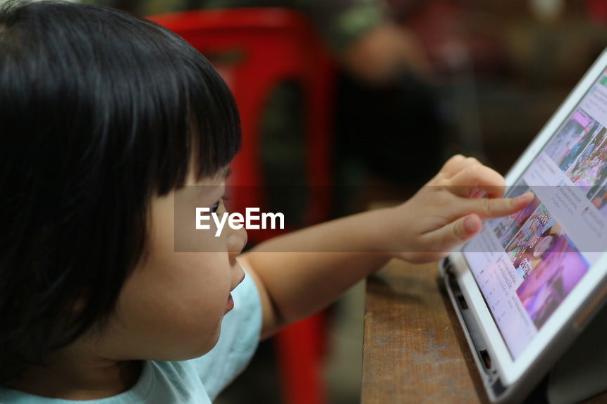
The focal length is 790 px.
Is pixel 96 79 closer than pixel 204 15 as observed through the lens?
Yes

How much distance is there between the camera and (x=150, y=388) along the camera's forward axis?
607 mm

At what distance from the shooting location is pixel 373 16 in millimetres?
1529

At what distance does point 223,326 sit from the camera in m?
0.74

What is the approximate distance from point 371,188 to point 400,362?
6.21 feet

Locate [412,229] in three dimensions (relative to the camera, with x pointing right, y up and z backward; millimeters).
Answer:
(99, -25, -717)

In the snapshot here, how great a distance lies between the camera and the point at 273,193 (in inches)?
60.4

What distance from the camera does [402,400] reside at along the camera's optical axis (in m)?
0.50

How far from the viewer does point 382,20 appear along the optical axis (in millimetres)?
1579

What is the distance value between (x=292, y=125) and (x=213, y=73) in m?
0.97

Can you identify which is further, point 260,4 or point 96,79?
point 260,4

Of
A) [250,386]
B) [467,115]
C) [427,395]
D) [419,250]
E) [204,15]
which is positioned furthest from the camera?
[467,115]

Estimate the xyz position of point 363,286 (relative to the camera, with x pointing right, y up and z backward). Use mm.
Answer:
(56, -79, -735)

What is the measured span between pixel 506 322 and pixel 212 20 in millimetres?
992

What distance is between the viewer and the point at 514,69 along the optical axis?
9.51ft

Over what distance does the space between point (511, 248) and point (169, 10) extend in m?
1.13

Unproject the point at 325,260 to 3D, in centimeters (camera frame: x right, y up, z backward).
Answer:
(2, -6, -75)

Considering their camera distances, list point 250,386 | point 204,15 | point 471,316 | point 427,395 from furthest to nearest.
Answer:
point 250,386 → point 204,15 → point 471,316 → point 427,395

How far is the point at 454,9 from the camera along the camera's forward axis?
2822mm

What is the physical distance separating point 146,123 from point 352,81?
1.20 metres

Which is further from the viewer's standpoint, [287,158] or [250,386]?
[250,386]

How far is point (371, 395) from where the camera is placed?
50 cm

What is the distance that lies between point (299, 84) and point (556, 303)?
3.69 feet
